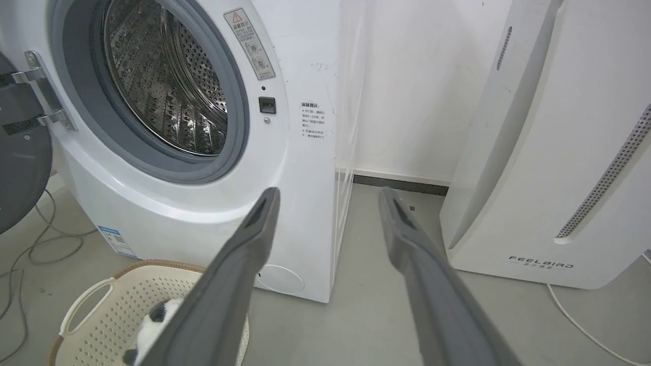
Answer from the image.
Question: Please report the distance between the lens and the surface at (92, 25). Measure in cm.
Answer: 39.1 centimetres

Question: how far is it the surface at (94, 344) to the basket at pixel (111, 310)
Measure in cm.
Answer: 6.2 centimetres

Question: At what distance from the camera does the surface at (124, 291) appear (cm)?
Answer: 50.4 centimetres

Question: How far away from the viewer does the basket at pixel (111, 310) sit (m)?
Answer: 0.482 metres

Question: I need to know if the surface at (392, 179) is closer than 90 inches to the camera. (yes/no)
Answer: yes

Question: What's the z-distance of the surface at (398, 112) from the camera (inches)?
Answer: 31.9 inches

